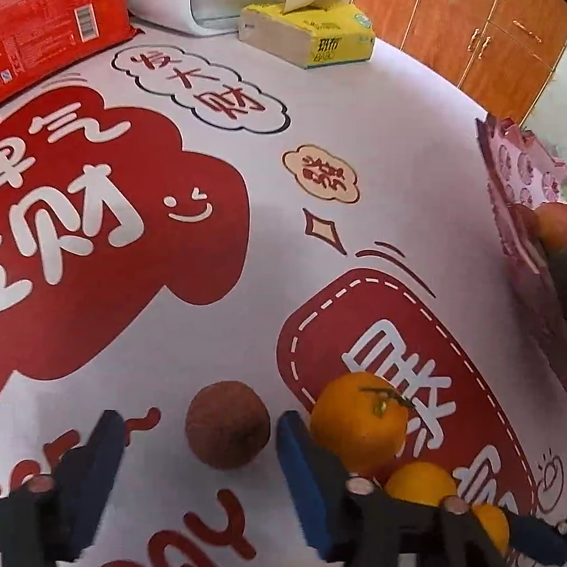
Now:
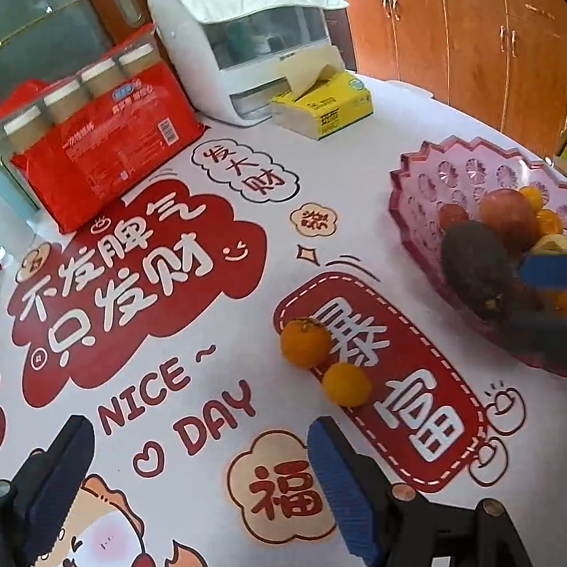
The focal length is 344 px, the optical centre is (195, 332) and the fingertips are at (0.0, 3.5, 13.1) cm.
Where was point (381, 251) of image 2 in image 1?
[432, 247]
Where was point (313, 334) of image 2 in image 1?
[391, 420]
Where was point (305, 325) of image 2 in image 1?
[380, 402]
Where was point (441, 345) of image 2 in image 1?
[505, 405]
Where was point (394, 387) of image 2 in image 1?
[461, 478]
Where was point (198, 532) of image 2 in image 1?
out of view
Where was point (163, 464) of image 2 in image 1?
out of view
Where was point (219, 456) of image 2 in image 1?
out of view
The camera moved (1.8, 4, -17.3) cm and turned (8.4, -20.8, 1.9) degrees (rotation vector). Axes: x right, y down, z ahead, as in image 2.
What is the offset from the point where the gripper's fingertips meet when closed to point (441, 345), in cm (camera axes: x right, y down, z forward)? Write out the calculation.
Match in image 1: (505, 405)
Lens distortion: too large to triangulate
Depth ≈ 22.8 cm
Right of the camera ≈ 20.1 cm
Down from the camera ≈ 1.0 cm
Offset = (right, down, depth) − fingertips = (20.1, 1.0, 22.8) − (0.0, 3.5, 13.1) = (20.1, -2.5, 9.7) cm
Would the fingertips close on that exact spot? no
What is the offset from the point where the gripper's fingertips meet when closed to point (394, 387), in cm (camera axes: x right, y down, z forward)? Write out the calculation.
Match in image 1: (461, 478)
Lens distortion: too large to triangulate
Depth ≈ 22.8 cm
Right of the camera ≈ 15.2 cm
Down from the camera ≈ 4.2 cm
Offset = (right, down, depth) − fingertips = (15.2, 4.2, 22.8) − (0.0, 3.5, 13.1) = (15.2, 0.7, 9.7) cm
Would the fingertips close on that exact spot? no
